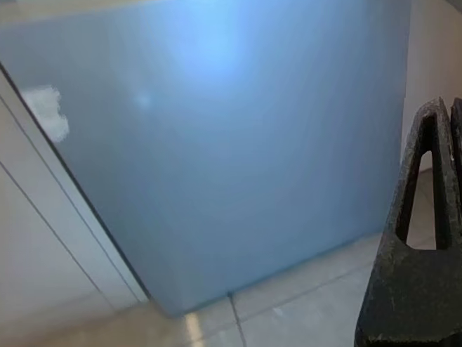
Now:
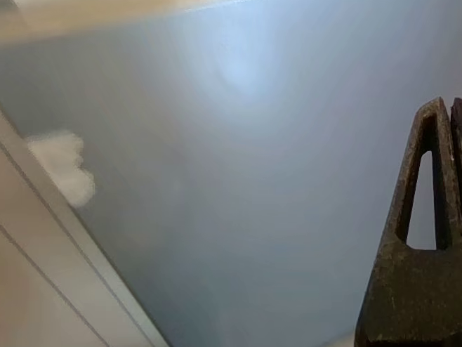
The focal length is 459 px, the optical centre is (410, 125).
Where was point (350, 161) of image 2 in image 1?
[271, 122]
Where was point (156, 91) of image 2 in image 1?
[115, 61]
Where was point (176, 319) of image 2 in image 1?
[133, 241]
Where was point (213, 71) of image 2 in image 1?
[157, 49]
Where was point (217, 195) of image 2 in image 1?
[163, 142]
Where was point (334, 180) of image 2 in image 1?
[259, 137]
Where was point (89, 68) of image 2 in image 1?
[67, 43]
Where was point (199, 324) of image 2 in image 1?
[153, 248]
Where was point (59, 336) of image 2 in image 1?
[40, 253]
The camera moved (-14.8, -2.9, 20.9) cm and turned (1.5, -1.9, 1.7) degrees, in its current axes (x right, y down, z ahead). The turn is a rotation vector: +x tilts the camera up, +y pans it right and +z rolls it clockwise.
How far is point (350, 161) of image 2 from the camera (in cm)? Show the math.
Same point in image 1: (271, 122)
Lens distortion: small
With the camera's turn undone = (271, 122) rotated by (-1.5, 1.9, -1.7) degrees = (288, 138)
Shift in x = 288 - 350 = -62 px
Pixels from centre = 288 - 410 = -122 px
Depth = (focal length × move right - pixels from centre × move ahead) / shift = (459 × (-14.8) - (-122) × 20.9) / (-62) = (-6793.2 - (-2549.8)) / (-62) = -4243.4 / (-62) = 68.4 cm
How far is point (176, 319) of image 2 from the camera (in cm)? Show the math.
Same point in image 1: (133, 241)
Lens distortion: small
With the camera's turn undone = (133, 241) rotated by (-1.5, 1.9, -1.7) degrees = (155, 259)
Shift in y = 259 - 319 = -60 px
Pixels from centre = 259 - 125 = 134 px
Depth = (focal length × move down - pixels from centre × move ahead) / shift = (459 × (-2.9) - 134 × 20.9) / (-60) = (-1331.1 - 2800.6) / (-60) = -4131.7 / (-60) = 68.9 cm
